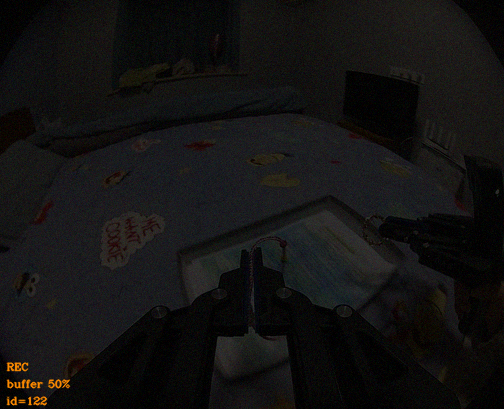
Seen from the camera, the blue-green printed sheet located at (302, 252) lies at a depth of 29 cm.
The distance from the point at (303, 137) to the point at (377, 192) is 43 cm.
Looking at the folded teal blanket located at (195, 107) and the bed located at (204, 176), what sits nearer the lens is the bed.
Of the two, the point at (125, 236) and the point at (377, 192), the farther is the point at (377, 192).
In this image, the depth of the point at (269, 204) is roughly 39 cm.
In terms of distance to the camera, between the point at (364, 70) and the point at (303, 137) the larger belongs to the point at (364, 70).
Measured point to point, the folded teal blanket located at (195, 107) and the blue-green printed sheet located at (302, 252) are 102 cm apart.
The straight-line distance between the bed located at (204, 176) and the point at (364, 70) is 181 cm.
